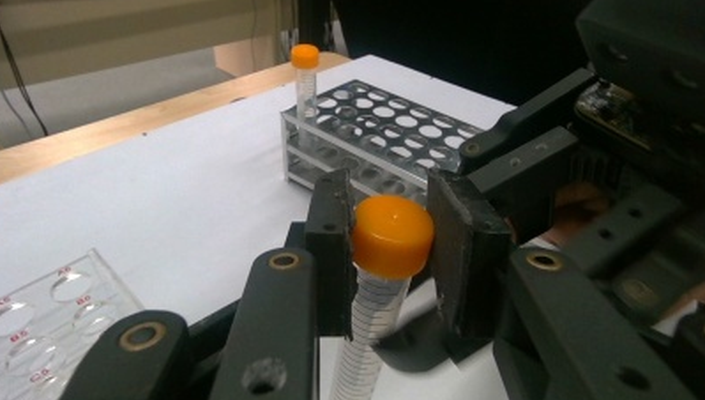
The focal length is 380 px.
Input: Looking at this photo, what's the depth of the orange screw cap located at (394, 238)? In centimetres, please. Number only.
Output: 9.7
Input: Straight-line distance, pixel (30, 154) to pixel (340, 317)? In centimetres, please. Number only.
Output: 47.6
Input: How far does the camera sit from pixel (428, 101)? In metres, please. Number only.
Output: 0.529
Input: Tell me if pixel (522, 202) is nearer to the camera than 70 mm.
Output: No.
